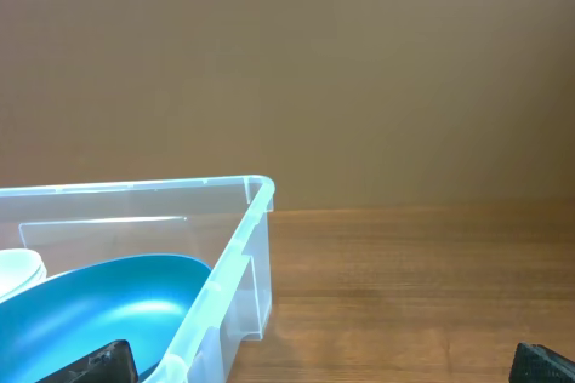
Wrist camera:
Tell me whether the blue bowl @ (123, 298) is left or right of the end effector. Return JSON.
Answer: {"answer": "left"}
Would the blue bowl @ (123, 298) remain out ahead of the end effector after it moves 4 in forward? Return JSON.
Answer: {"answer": true}
